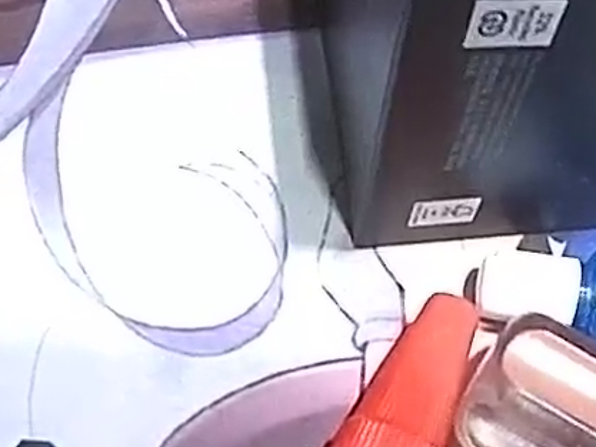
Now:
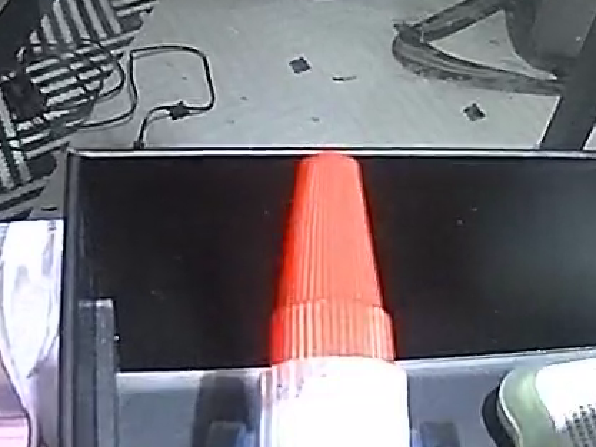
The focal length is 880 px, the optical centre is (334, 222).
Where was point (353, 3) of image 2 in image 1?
out of view
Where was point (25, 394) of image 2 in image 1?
out of view
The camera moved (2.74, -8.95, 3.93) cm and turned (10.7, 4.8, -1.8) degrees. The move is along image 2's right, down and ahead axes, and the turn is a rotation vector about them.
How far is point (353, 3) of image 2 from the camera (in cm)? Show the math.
Same point in image 1: out of view, so can't triangulate
Depth by eye: about 30.7 cm
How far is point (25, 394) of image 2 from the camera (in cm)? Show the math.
Same point in image 1: out of view, so can't triangulate
Depth by eye: about 18.7 cm
